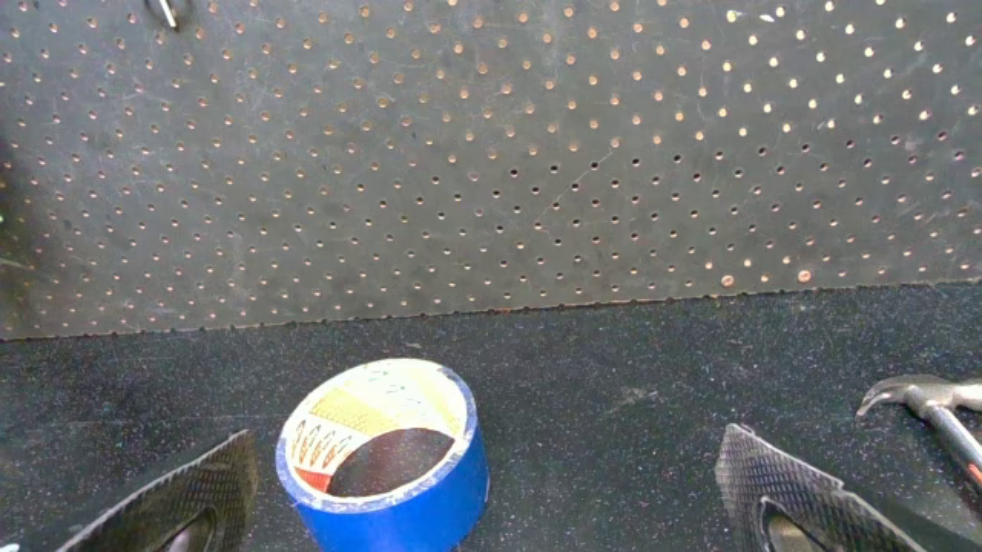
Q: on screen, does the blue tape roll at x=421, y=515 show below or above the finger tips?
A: In the frame, the blue tape roll at x=421, y=515 is below the finger tips.
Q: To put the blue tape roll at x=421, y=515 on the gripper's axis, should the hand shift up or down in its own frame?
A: Go down.
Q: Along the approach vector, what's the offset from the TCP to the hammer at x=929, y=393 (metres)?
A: 0.125 metres ahead.
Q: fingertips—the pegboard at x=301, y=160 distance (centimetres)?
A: The pegboard at x=301, y=160 is 28.2 centimetres away.
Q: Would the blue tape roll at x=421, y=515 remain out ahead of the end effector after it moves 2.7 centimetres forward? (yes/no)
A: yes
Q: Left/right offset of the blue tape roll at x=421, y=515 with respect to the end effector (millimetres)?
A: Maybe 29 millimetres to the left.
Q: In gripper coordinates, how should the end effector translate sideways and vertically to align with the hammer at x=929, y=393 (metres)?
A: You'd move 0.219 metres to the right and 0.095 metres down.
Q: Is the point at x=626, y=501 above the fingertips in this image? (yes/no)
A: No.
